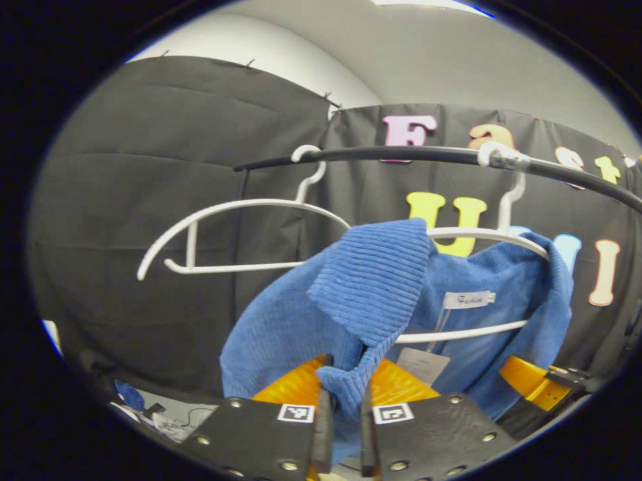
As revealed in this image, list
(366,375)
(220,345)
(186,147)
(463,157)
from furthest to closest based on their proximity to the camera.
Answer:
(220,345) → (186,147) → (463,157) → (366,375)

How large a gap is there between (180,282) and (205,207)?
0.37m

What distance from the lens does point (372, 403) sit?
65 millimetres

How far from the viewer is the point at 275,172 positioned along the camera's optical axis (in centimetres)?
96.2

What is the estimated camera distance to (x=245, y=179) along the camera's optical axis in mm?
435

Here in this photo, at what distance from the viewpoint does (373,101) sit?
2.15 metres

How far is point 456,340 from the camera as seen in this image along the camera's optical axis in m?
0.15

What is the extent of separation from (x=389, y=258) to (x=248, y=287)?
89.8cm

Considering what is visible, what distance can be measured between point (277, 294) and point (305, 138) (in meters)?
1.16

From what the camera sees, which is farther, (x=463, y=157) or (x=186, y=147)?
(x=186, y=147)

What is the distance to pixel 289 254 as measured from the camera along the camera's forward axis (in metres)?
1.00

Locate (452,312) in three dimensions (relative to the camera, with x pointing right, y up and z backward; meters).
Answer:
(0.107, -0.068, -0.142)

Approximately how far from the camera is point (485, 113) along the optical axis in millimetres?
648

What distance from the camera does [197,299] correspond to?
2.540 ft

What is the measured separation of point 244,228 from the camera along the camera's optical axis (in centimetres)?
88.0

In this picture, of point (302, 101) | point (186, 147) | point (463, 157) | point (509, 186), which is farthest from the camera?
point (302, 101)

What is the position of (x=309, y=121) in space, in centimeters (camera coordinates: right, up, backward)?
(-8.7, 79.7, -108.2)

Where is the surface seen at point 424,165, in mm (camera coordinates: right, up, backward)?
(471, 404, -851)

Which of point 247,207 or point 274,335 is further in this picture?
point 247,207

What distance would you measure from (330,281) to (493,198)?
91.1 centimetres

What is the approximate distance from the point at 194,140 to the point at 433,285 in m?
1.01

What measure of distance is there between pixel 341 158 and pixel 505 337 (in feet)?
1.02
